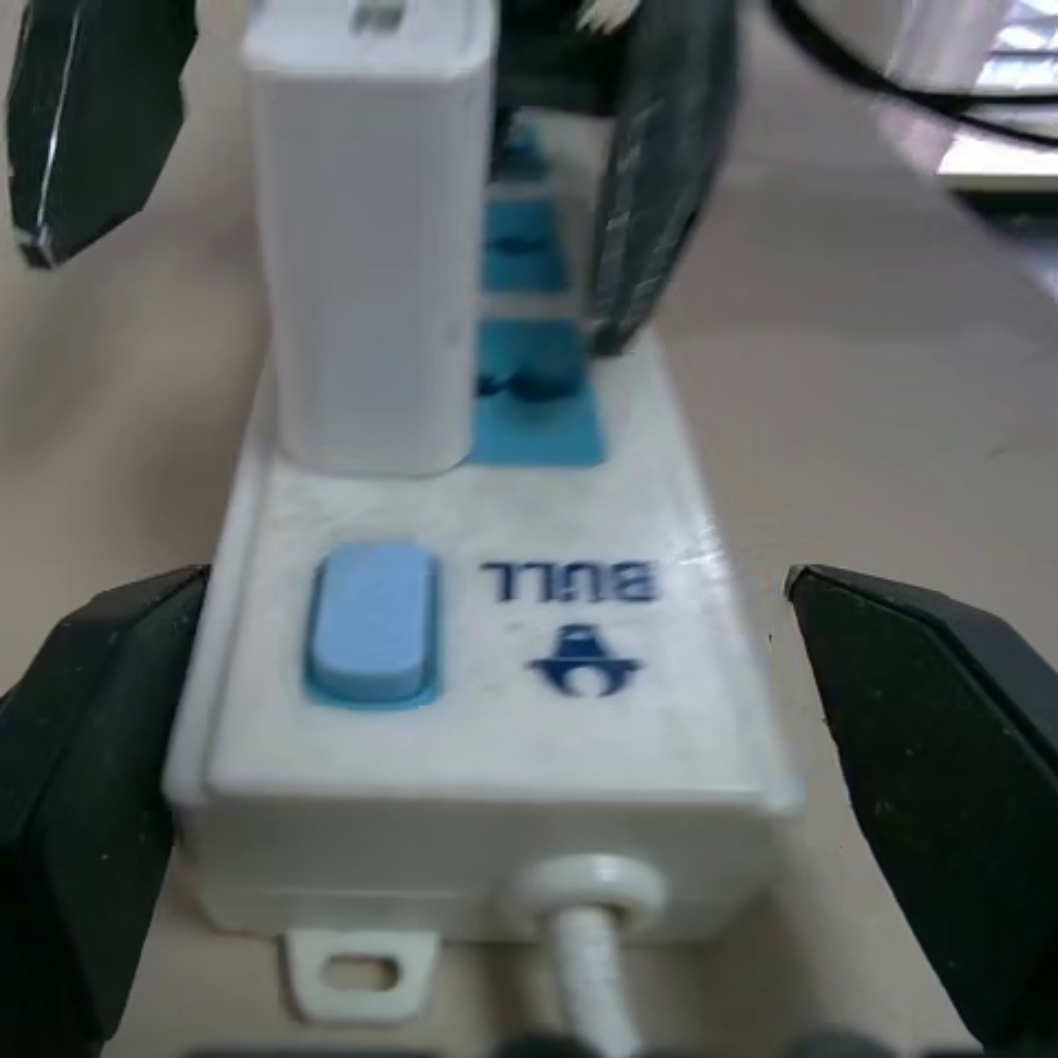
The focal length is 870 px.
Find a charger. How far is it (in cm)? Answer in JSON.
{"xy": [371, 245], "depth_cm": 8.5}
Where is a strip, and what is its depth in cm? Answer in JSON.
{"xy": [474, 684], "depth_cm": 8.5}
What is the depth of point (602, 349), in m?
0.10
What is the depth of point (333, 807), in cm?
7.8
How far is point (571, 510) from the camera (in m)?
0.10
